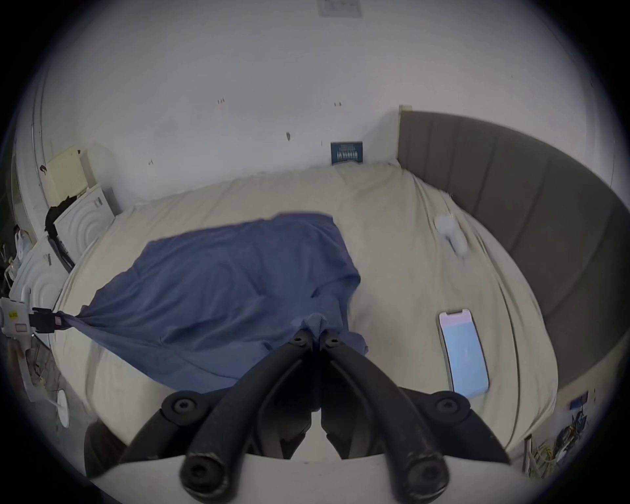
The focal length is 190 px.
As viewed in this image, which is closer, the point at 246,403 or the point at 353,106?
the point at 246,403

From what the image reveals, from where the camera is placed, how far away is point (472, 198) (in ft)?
1.207

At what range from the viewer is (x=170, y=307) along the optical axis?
26.8cm

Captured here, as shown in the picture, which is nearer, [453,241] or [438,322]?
[438,322]

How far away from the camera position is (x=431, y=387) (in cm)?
17.3

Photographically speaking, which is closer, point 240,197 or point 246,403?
point 246,403

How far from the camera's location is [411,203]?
481 mm

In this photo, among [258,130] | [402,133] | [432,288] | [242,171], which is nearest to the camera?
[432,288]

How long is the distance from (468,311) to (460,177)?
397mm

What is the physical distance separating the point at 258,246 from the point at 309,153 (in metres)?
0.784

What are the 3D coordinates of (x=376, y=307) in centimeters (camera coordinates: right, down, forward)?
(9.7, 8.7, 27.6)

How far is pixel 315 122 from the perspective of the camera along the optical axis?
0.825 m

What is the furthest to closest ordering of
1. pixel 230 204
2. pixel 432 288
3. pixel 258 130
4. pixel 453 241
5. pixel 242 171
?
pixel 242 171 → pixel 258 130 → pixel 230 204 → pixel 453 241 → pixel 432 288

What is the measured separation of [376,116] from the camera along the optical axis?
2.606ft

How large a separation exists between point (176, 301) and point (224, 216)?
1.130ft

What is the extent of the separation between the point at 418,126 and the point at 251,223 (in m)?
0.744

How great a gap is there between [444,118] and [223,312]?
0.796m

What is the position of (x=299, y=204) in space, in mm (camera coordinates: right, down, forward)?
(-47, -142, 546)

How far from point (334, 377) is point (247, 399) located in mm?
41

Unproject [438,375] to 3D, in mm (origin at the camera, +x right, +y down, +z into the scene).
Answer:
(169, 169, 182)

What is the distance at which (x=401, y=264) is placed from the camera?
1.086 feet

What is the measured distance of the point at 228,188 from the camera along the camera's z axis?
0.767m

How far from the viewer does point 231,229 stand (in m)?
0.436
